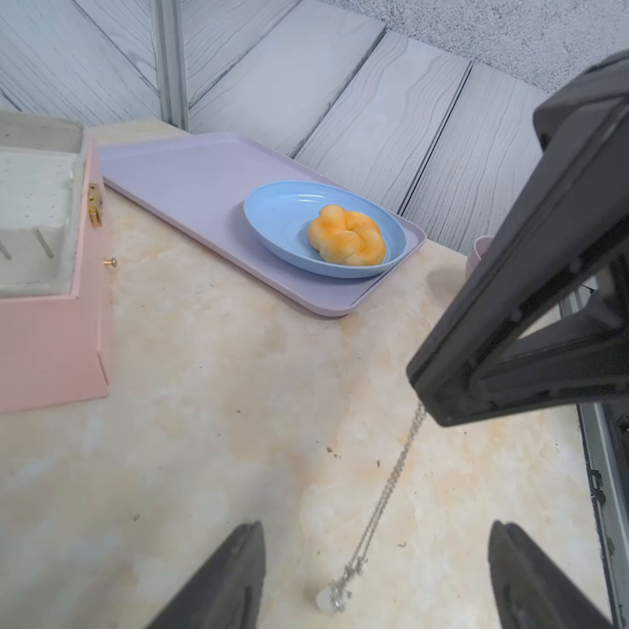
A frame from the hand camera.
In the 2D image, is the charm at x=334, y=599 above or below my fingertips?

below

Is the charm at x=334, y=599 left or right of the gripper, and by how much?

1.7 cm to the left

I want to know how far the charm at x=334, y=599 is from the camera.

18.4 cm

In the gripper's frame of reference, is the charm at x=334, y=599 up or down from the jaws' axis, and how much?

11.1 cm down

